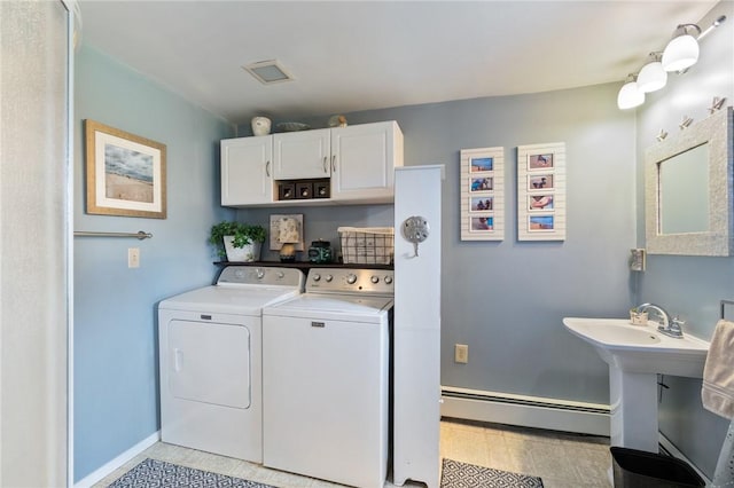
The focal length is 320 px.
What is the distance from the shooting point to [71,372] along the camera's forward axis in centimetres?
85

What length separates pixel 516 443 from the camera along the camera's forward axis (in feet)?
6.62

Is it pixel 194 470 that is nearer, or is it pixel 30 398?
pixel 30 398

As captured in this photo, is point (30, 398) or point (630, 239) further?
point (630, 239)

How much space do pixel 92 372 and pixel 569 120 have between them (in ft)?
10.6

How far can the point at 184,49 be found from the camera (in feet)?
5.57

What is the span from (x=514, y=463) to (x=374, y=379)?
1.04 metres

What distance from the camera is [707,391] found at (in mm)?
1287

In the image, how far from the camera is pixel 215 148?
2541 millimetres

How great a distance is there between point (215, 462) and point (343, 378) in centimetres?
98

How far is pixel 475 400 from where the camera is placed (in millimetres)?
2240

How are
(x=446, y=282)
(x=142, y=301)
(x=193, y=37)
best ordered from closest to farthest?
(x=193, y=37) < (x=142, y=301) < (x=446, y=282)

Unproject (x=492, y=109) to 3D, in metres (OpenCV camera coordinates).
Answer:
(0.89, -0.96, 2.25)

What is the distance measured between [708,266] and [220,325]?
252 centimetres

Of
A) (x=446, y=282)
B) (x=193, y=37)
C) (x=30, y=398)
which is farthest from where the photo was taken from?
(x=446, y=282)

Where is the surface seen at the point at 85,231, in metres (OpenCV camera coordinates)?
(-1.46, -0.06, 1.64)

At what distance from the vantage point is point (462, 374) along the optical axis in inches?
90.8

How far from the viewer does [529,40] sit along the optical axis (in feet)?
5.33

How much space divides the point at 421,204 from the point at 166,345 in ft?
5.84

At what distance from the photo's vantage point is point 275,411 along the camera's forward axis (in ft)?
5.75

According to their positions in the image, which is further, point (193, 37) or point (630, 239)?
point (630, 239)

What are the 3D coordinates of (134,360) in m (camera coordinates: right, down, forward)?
(-1.39, 0.70, 1.90)

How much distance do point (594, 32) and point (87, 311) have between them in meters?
2.94
